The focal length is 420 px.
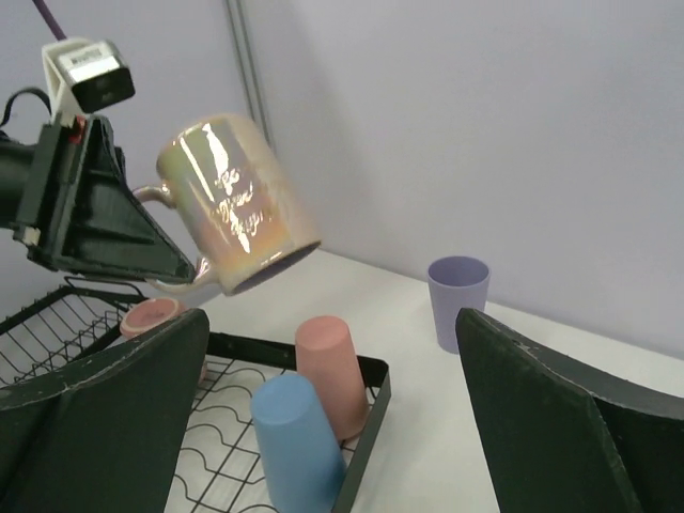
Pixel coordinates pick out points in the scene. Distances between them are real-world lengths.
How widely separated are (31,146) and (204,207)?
11.8 centimetres

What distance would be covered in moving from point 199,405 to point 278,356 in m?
0.13

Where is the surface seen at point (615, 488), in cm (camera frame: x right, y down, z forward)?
(4.4, 3.7, 6.7)

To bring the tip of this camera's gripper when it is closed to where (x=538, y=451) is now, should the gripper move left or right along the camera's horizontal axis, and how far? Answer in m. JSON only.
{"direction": "right", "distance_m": 0.047}

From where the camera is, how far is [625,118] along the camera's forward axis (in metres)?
0.50

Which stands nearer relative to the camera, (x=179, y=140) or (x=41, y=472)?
(x=41, y=472)

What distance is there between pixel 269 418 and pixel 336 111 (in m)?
0.59

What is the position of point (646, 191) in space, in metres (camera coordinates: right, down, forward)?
(0.379, -0.085, 0.516)

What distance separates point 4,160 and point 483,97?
1.835 ft

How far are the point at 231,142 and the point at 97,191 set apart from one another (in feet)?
0.31

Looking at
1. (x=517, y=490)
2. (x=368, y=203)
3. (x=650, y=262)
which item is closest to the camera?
(x=517, y=490)

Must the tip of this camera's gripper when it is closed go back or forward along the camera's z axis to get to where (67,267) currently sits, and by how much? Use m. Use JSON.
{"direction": "forward", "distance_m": 0.112}

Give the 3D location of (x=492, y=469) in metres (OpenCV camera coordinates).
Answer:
(0.043, 0.060, 0.119)

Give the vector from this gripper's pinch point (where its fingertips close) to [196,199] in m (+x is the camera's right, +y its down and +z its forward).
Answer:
(-0.097, -0.062, 0.141)

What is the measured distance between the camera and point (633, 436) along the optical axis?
6.2 cm

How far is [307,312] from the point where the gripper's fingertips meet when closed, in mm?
634

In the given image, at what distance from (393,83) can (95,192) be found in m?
0.53

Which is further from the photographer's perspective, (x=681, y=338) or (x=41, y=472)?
(x=681, y=338)

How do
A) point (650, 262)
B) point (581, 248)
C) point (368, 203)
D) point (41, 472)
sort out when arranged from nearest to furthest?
1. point (41, 472)
2. point (650, 262)
3. point (581, 248)
4. point (368, 203)

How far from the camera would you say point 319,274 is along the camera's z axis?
0.90 metres

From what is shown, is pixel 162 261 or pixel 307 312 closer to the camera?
pixel 162 261

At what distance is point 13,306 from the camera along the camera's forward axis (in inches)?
25.80

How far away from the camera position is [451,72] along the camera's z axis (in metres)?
0.61

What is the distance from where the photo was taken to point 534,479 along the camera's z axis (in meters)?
0.09

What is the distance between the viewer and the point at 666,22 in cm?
44.0

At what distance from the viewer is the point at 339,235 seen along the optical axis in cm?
93.5

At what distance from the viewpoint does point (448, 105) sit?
0.64m
